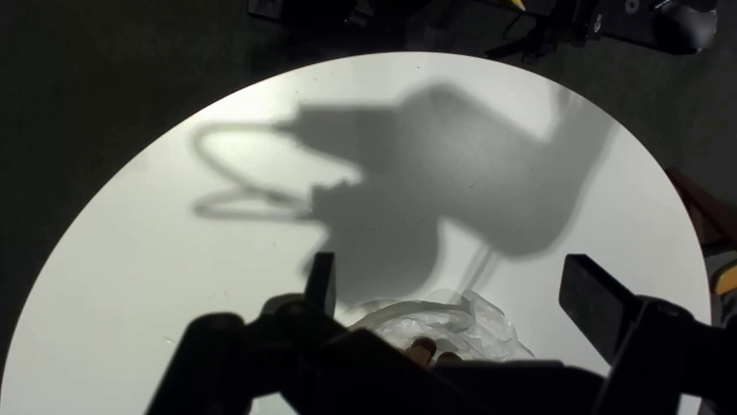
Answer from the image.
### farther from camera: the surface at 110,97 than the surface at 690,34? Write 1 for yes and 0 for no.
1

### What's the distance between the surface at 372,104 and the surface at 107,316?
~38.4 cm

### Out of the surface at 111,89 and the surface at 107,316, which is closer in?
The surface at 107,316 is closer.

